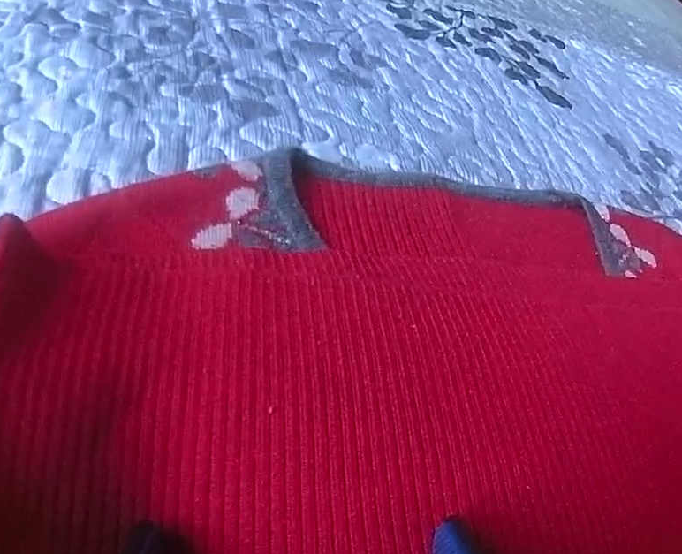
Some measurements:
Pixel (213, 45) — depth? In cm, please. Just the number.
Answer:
28.6
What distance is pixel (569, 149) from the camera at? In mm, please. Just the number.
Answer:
318
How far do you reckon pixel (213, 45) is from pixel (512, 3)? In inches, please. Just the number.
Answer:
13.8
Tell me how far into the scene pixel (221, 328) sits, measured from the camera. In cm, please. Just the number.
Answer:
14.4
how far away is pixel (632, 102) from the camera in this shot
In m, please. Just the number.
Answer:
0.408
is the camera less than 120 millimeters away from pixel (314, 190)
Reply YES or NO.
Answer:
NO
